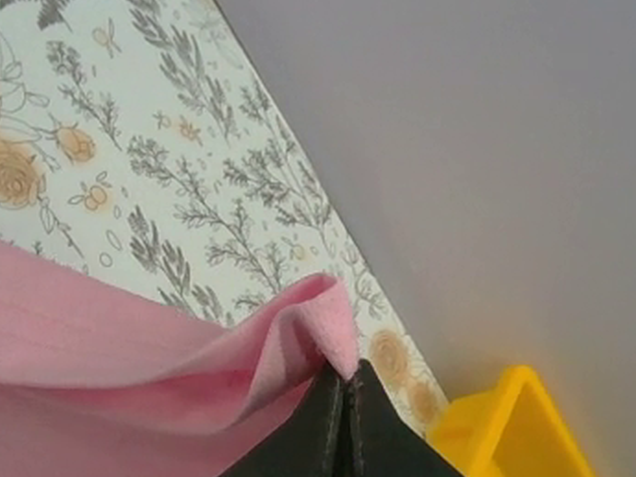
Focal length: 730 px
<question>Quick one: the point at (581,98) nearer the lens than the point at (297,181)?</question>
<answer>yes</answer>
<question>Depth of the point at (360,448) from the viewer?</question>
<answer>95 millimetres</answer>
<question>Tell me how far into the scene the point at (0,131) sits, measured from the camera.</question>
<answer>326 millimetres</answer>
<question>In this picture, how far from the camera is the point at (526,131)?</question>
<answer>406 millimetres</answer>
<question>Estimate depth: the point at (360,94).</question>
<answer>450 millimetres</answer>
